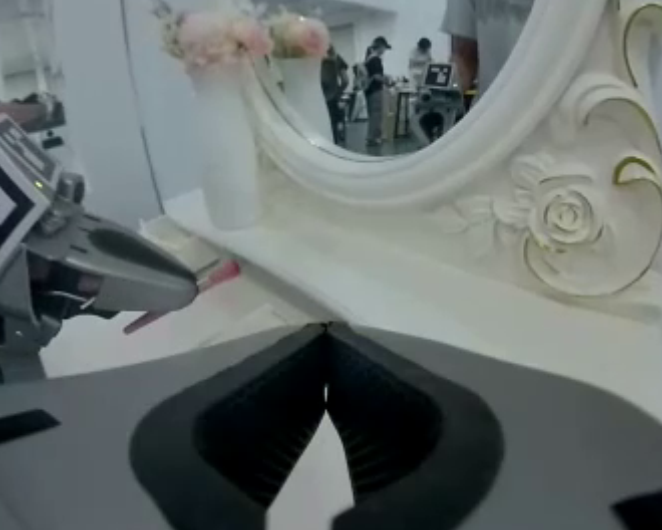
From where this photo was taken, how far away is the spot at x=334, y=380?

It's roughly 11 cm from the lens.

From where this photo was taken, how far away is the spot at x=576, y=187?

It's roughly 20 cm from the lens.

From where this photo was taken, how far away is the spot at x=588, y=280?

It's roughly 23 cm from the lens.

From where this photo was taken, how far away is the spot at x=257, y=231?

It's roughly 43 cm from the lens.

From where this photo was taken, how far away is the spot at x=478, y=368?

It's roughly 8 cm from the lens.

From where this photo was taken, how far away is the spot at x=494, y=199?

It's roughly 26 cm from the lens.

